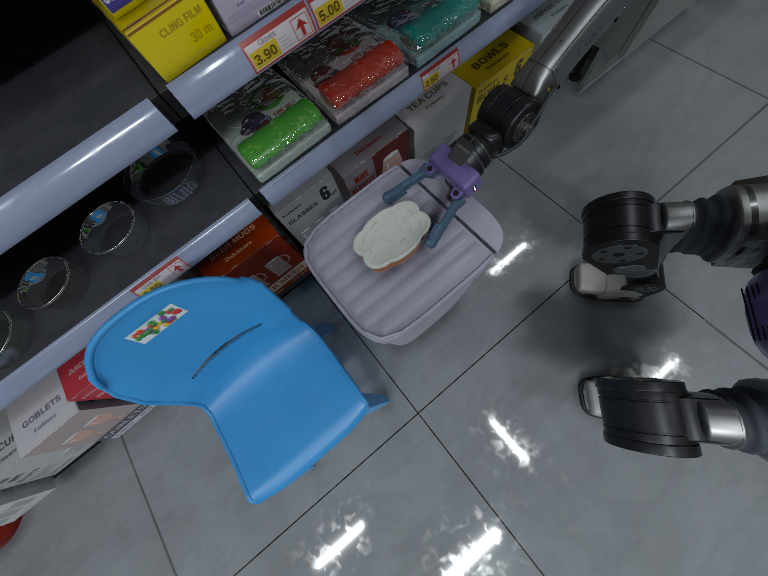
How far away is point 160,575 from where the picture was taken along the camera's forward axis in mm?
782

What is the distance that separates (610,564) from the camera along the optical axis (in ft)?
2.200

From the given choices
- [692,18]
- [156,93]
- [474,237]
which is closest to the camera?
[156,93]

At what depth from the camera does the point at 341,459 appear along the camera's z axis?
80.8cm

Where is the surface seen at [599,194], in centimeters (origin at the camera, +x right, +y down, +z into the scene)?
(72.6, -31.5, 93.9)

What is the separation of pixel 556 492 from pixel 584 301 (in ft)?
1.742

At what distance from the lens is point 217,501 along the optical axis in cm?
81.7

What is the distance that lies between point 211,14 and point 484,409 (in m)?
0.956

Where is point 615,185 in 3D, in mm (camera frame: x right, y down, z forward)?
(782, -346, 941)

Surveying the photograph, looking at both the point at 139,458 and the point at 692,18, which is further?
the point at 692,18

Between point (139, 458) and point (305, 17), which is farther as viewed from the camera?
point (139, 458)

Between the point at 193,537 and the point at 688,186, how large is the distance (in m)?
1.864

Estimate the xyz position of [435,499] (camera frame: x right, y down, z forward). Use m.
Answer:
(0.139, 0.571, 0.752)

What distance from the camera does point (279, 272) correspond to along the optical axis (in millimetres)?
787

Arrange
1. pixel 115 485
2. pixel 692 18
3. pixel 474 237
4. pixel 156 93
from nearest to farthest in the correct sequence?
pixel 156 93
pixel 474 237
pixel 115 485
pixel 692 18

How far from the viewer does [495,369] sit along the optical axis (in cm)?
82.5

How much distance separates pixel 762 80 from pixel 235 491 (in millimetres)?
2223

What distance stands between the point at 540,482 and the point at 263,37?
107.7cm

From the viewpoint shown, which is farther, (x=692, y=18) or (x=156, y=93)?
(x=692, y=18)

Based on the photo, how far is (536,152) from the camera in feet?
3.329

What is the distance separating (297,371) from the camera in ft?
2.078

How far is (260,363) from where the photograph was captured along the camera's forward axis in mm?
639

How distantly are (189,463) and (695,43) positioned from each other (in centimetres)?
232.4
